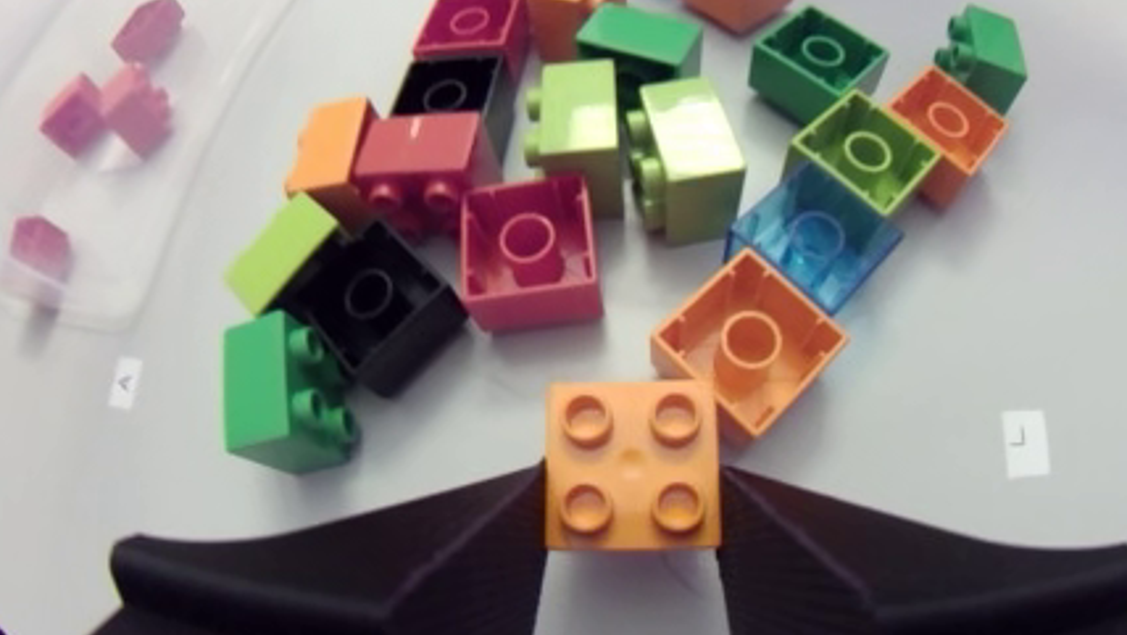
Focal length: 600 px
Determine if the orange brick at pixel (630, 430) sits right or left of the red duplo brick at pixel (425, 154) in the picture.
Right

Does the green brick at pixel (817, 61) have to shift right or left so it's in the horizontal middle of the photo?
Left

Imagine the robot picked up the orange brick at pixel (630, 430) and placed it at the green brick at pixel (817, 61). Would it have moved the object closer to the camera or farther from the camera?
Farther

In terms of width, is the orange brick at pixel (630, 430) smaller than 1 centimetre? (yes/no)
No

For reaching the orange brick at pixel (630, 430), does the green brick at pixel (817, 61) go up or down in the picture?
Down

